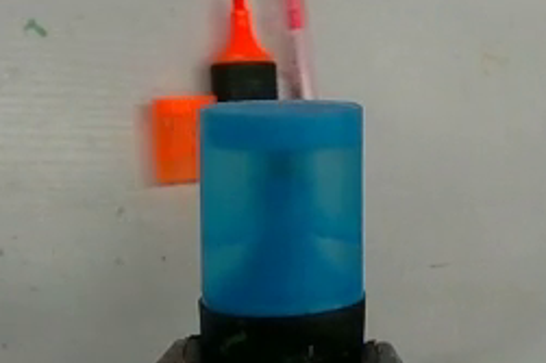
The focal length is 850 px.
(1) In the real world, how wide is the blue pen cap located at (279, 159)?
Solution: about 25 mm
(2) How much distance separates the camera from the thin pink pen located at (294, 1)?
Solution: about 348 mm
(3) Compare the blue pen cap located at (279, 159) with the orange cap located at (172, 114): which one is closer to the camera?
Solution: the blue pen cap
